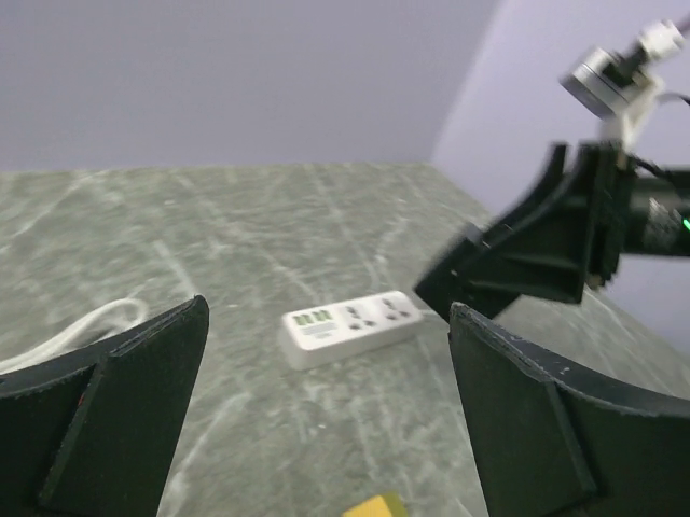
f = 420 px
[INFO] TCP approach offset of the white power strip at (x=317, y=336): 0.119 m
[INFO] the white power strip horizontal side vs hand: Left
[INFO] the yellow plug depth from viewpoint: 0.302 m
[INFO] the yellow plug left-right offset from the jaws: 0.037 m right
